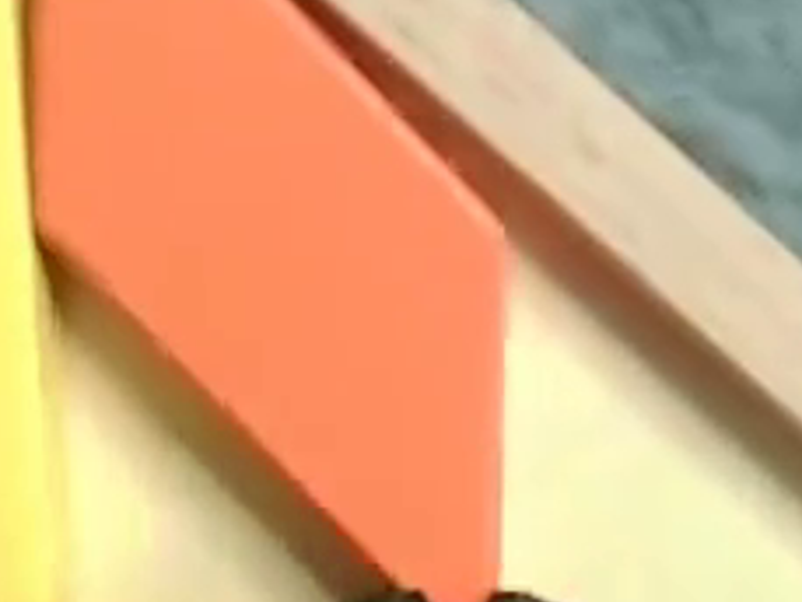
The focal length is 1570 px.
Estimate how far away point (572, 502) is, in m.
0.129
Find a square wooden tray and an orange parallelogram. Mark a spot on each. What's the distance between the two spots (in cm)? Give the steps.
Square wooden tray: pixel (737, 278), depth ≈ 12.5 cm
Orange parallelogram: pixel (257, 183), depth ≈ 11.8 cm
Difference across the image ≈ 3.7 cm
Depth difference = 12.5 - 11.8 = 0.7 cm
Distance = √(difference across the image² + depth difference²) = √(3.7² + 0.7²) = 3.8 cm
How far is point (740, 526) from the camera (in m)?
0.130
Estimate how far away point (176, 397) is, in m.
0.124
